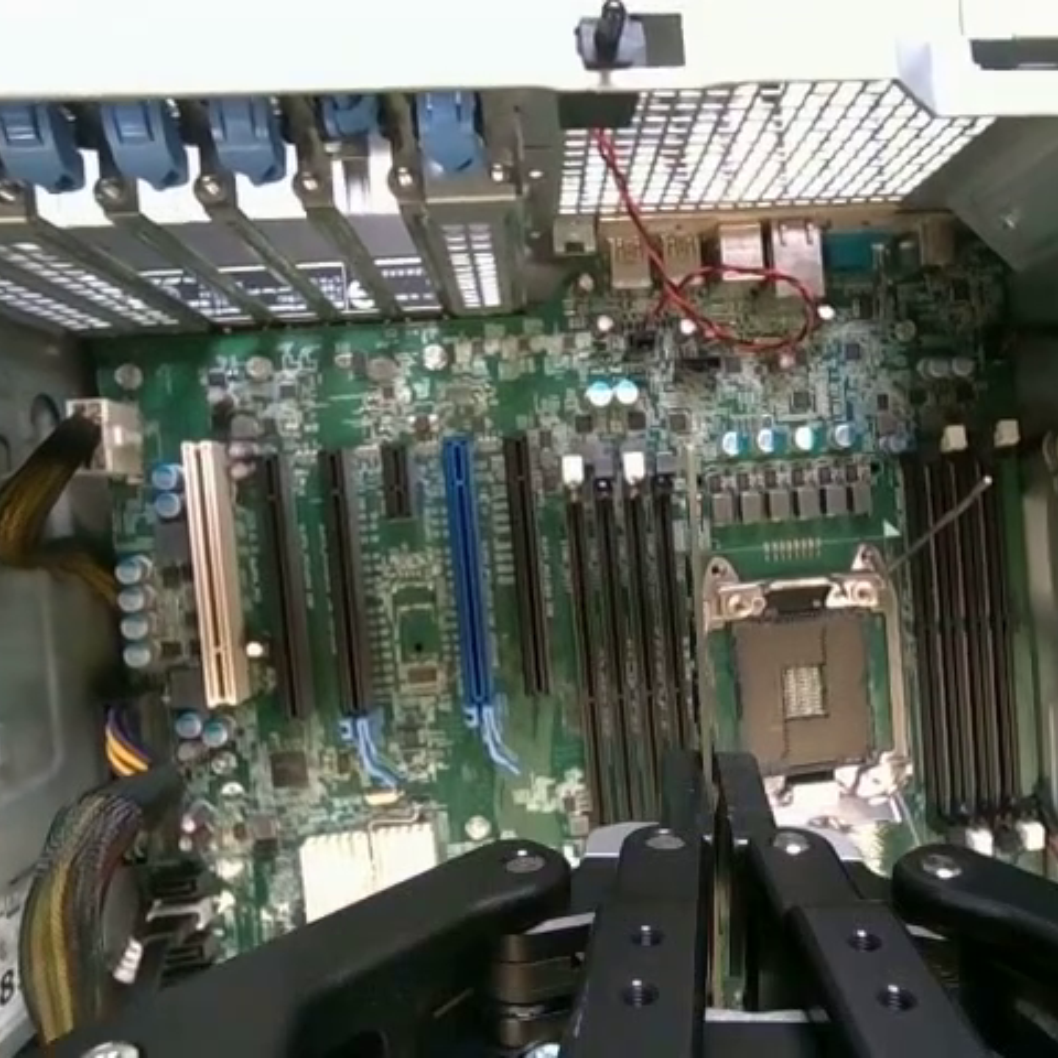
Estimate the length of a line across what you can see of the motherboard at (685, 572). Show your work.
Physical size ≈ 32.2 cm
Edge pixels: (123, 647), (1019, 529)
Size in pixels = √((1019 − 123)² + (647 − 529)²) = 904 px
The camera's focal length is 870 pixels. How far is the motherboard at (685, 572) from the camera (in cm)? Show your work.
Depth = focal length × physical size / size in pixels = 870 × 32.2 / 904 = 31.0 cm
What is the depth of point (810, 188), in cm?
26.2
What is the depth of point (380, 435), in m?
0.302
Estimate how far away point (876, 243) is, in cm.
31.6
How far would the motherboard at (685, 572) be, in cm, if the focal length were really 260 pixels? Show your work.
Depth = focal length × physical size / size in pixels = 260 × 32.2 / 904 = 9.3 cm
